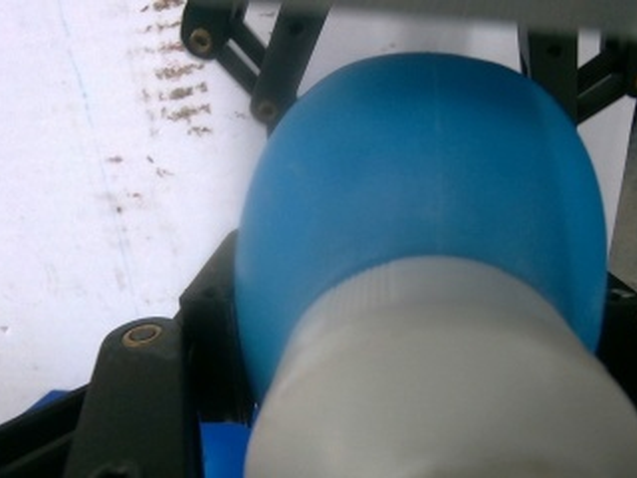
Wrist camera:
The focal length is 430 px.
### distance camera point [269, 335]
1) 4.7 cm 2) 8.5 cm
2

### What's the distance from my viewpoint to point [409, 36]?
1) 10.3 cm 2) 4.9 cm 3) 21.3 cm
3

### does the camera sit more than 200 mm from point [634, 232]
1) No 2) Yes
2

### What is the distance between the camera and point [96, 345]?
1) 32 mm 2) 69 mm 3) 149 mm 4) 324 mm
4

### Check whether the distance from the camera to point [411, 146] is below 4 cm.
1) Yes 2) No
2

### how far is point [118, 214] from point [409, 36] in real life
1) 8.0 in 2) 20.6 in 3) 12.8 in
1

